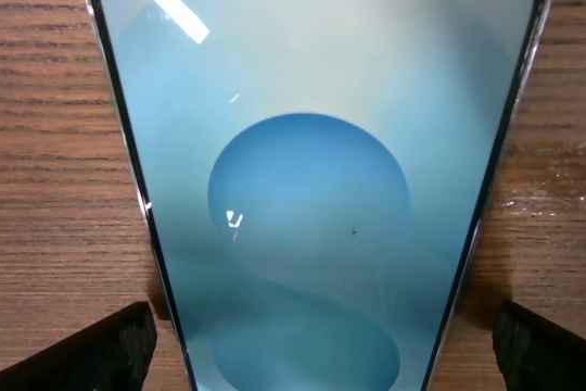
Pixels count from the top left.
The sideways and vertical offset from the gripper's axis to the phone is 0.001 m left and 0.058 m up.
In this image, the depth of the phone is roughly 0.066 m.
